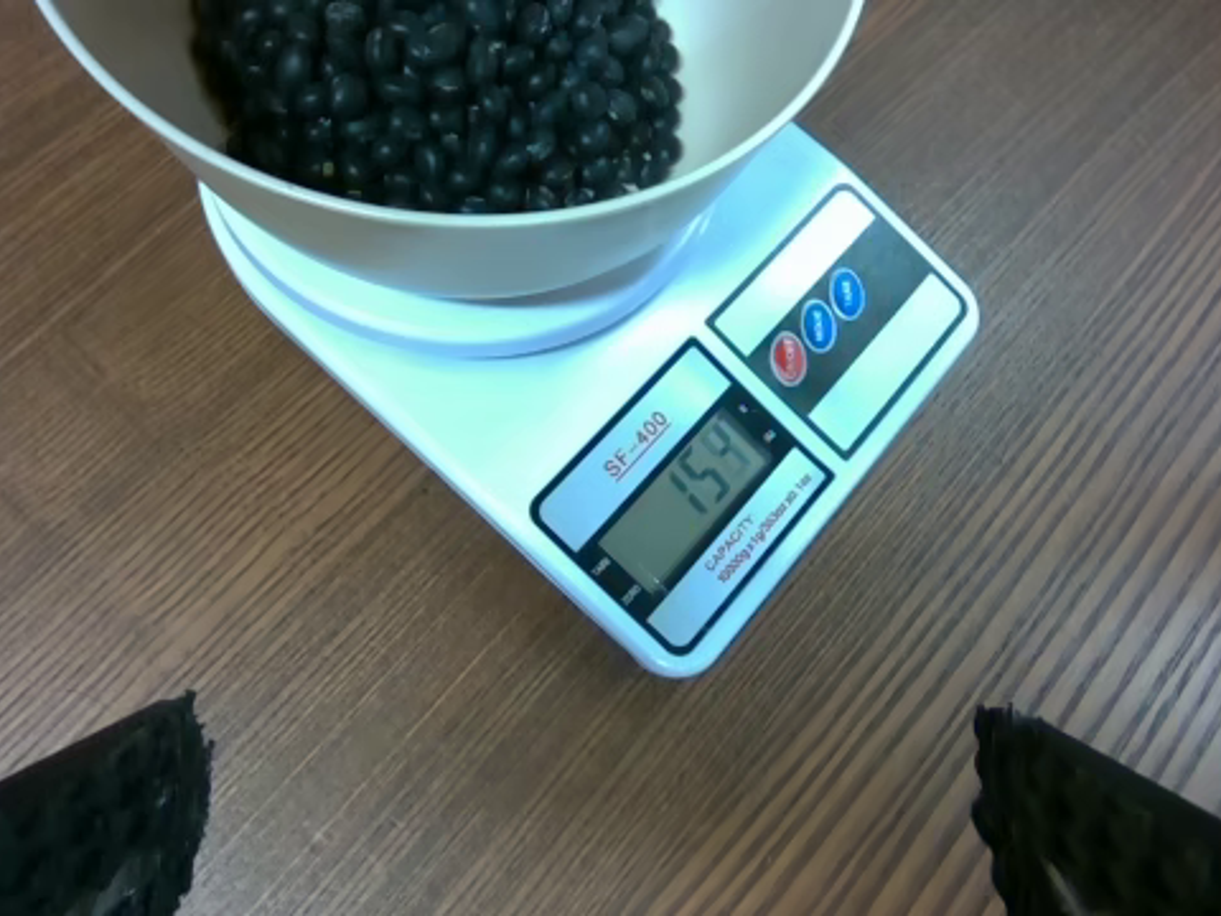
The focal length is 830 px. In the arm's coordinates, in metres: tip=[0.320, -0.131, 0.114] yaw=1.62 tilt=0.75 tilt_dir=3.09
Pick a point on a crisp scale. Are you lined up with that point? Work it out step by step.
Crisp scale: at (670, 484)
Going straight down, the gripper lands at: (558, 724)
Error right in the image ≈ 0.027 m
Error up in the image ≈ 0.062 m
Image right, in the arm's axes = (cos(yaw), sin(yaw)) = (cos(1.62), sin(1.62)) = (-0.049, 0.999)
Image up, in the arm's axes = (-sin(yaw), cos(yaw)) = (-0.999, -0.049)
Move = error right × image right + error up × image up = 0.027 × (-0.049, 0.999) + 0.062 × (-0.999, -0.049) = (-0.063, 0.024) m
Goal = tip + move = (0.320, -0.131) + (-0.063, 0.024) = (0.257, -0.107) m
Distance to move = √((-0.063)² + 0.024²) = 0.067 m
Lined up (within 0.02 m)? 0.067 ≥ 0.02, so no
